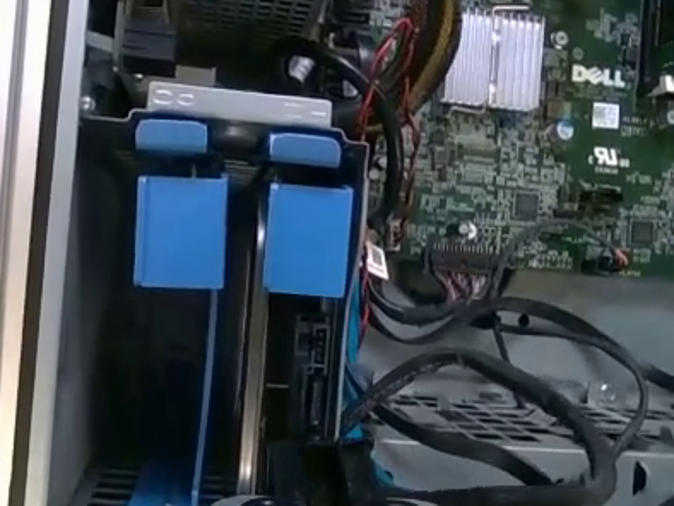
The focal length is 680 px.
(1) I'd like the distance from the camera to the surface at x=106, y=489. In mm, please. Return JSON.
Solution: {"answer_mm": 209}
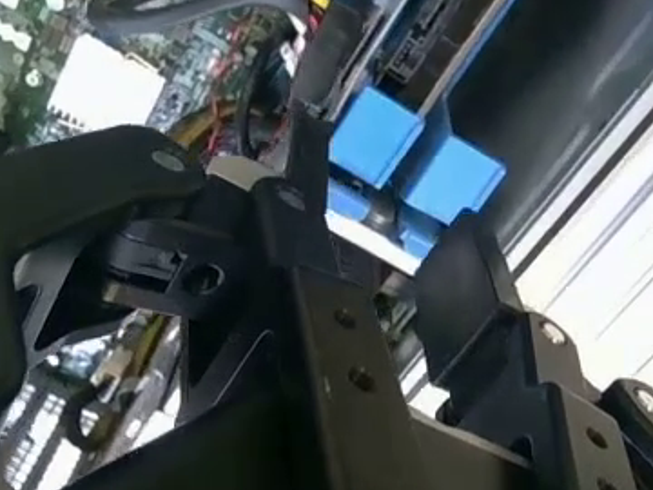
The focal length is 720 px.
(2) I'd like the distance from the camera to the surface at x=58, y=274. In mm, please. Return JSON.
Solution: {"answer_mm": 96}
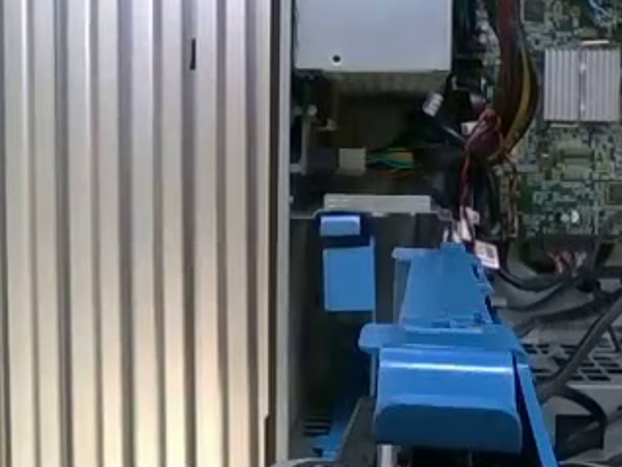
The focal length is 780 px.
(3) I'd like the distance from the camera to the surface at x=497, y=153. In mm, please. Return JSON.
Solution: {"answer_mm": 391}
